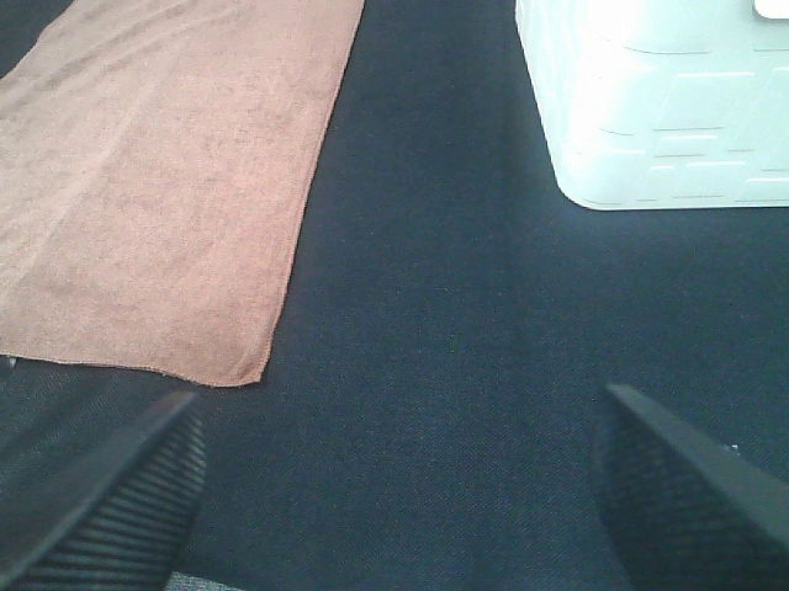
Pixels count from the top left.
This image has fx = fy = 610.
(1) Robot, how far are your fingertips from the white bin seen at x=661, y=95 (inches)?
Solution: 13.7
